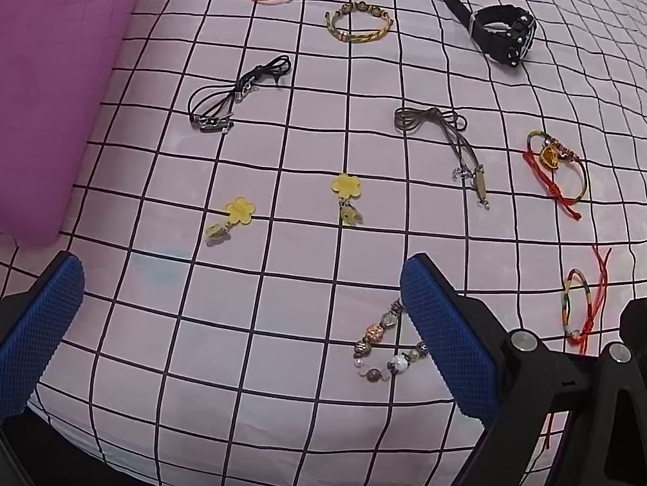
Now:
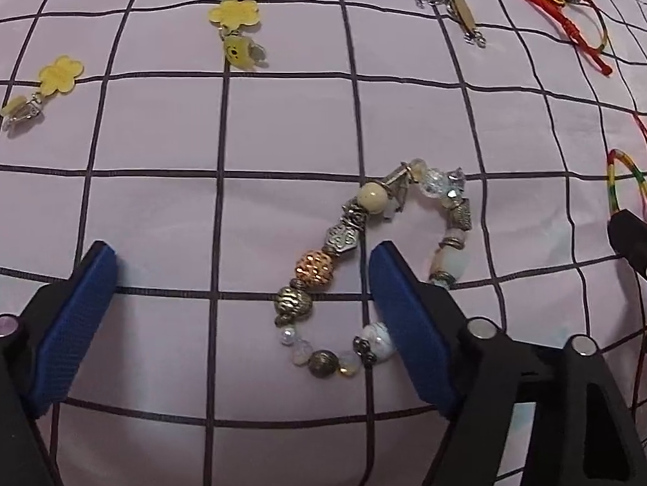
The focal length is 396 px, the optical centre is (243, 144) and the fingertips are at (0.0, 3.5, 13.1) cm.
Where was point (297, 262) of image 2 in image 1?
[367, 329]
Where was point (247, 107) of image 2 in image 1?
[350, 248]
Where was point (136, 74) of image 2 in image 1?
[290, 220]
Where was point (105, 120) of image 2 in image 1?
[271, 245]
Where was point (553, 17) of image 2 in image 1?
[544, 181]
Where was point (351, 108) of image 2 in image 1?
[402, 252]
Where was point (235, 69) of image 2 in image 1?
[345, 223]
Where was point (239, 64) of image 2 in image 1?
[348, 222]
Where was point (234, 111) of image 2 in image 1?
[343, 249]
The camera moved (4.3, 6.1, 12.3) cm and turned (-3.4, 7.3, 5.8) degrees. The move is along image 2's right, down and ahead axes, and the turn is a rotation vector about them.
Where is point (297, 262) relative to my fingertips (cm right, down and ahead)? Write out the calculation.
Same point in image 1: (367, 329)
Lens distortion: too large to triangulate
Depth by eye ≈ 11.1 cm
Right of the camera = (x − centre x) × depth ÷ focal length = (297 − 243) × 11.1 ÷ 396 = 1.5 cm
Down from the camera = (y − centre y) × depth ÷ focal length = (262 − 144) × 11.1 ÷ 396 = 3.3 cm
Offset = (right, down, depth) − fingertips = (1.5, 3.3, 11.1) − (0.0, 3.5, 13.1) = (1.5, -0.2, -2.0) cm
Would the fingertips close on that exact spot? yes
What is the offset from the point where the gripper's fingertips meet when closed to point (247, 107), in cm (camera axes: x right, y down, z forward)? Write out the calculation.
Same point in image 1: (350, 248)
Lens distortion: too large to triangulate
Depth by eye ≈ 13.8 cm
Right of the camera = (x − centre x) × depth ÷ focal length = (247 − 243) × 13.8 ÷ 396 = 0.1 cm
Down from the camera = (y − centre y) × depth ÷ focal length = (107 − 144) × 13.8 ÷ 396 = -1.3 cm
Offset = (right, down, depth) − fingertips = (0.1, -1.3, 13.8) − (0.0, 3.5, 13.1) = (0.1, -4.8, 0.7) cm
Would the fingertips close on that exact spot? no
